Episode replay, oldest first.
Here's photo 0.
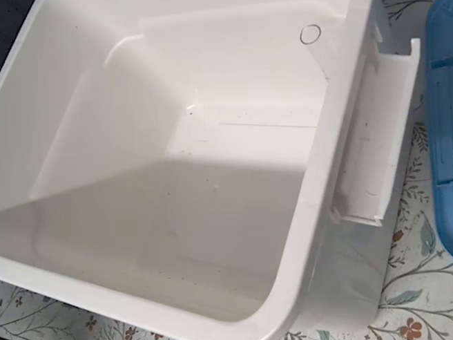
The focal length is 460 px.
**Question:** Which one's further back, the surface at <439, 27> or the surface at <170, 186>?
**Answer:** surface at <170, 186>

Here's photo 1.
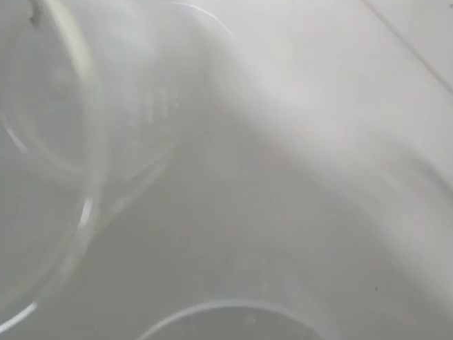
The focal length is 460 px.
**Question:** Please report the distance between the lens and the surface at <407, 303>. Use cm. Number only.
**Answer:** 13.0

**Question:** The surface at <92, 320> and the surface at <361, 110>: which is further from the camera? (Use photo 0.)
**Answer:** surface at <92, 320>

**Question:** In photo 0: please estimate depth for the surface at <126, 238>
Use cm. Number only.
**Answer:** 50.8

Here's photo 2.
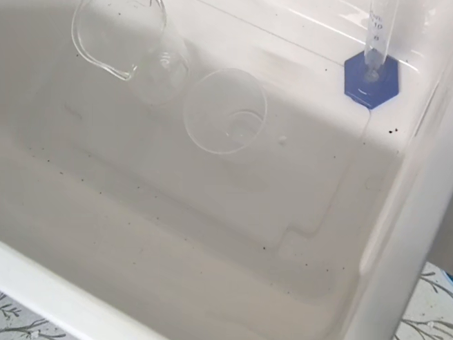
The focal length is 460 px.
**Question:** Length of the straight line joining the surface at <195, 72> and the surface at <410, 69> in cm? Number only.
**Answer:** 16.0

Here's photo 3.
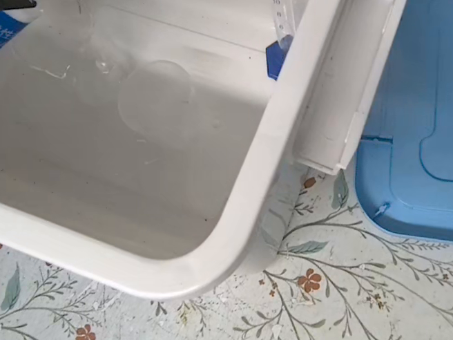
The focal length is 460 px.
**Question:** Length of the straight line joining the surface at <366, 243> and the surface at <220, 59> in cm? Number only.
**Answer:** 18.6

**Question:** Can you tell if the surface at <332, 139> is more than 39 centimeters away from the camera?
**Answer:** No

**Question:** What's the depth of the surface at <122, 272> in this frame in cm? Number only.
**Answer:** 17.8

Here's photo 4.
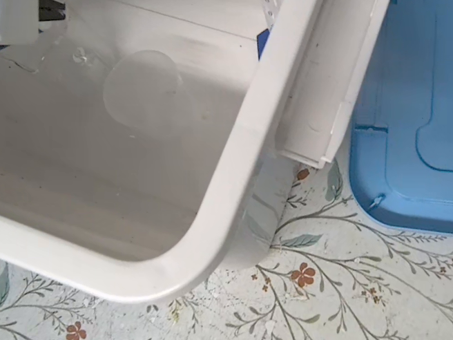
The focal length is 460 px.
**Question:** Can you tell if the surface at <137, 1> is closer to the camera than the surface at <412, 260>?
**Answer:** No

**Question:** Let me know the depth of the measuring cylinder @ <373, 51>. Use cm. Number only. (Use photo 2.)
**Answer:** 27.7

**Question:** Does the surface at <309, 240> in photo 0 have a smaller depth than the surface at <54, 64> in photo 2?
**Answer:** Yes

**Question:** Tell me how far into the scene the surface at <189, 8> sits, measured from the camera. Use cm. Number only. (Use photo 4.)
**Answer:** 40.4

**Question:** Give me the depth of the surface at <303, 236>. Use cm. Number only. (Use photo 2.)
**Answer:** 31.3

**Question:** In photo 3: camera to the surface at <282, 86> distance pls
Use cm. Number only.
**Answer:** 18.5

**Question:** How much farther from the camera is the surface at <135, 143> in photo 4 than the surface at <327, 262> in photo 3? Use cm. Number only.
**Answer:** 5.7

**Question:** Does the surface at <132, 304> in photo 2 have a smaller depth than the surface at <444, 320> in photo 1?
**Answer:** No

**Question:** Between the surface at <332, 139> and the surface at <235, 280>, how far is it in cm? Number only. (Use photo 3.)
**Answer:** 17.5

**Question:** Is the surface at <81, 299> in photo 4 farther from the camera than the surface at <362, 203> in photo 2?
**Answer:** Yes

